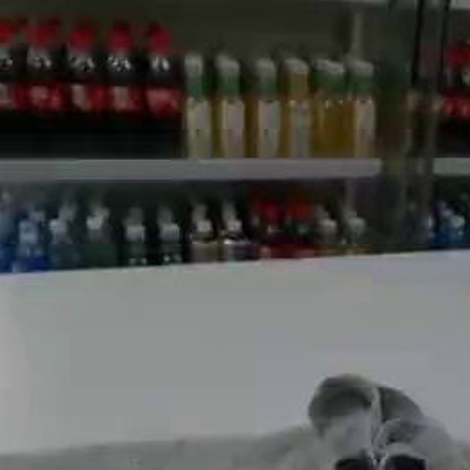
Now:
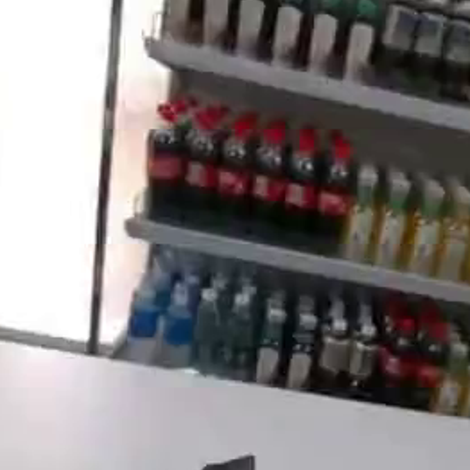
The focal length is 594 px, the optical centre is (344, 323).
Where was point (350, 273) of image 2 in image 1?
[203, 172]
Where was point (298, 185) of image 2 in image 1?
[120, 87]
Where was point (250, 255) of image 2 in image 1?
[91, 175]
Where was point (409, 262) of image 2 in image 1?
[258, 148]
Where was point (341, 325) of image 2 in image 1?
[206, 227]
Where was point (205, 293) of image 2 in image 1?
[54, 225]
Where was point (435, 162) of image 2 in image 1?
[265, 41]
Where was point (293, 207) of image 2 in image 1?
[121, 112]
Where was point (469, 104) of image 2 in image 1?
out of view
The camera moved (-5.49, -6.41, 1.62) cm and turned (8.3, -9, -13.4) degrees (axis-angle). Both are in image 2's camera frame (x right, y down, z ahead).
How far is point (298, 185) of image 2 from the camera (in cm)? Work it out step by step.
Match in image 1: (120, 87)
Lens distortion: small
Without the rotation = (120, 87) rotated by (-8.3, 9, 13.4) degrees = (274, 157)
Disparity in y = 157 - 185 = -28 px
Pixels from centre = 157 - 323 = -166 px
Depth = (focal length * move down - pixels from centre * move ahead) / disparity = (594 * (-6.41) - (-166) * 1.62) / (-28) = (-3807.54 - (-268.92)) / (-28) = -3538.62 / (-28) = 126.4 cm
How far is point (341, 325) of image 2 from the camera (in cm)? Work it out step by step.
Match in image 1: (206, 227)
Lens distortion: small
Without the rotation = (206, 227) rotated by (-8.3, 9, 13.4) degrees = (317, 297)
Disparity in y = 297 - 325 = -28 px
Pixels from centre = 297 - 323 = -26 px
Depth = (focal length * move down - pixels from centre * move ahead) / disparity = (594 * (-6.41) - (-26) * 1.62) / (-28) = (-3807.54 - (-42.12)) / (-28) = -3765.42 / (-28) = 134.5 cm
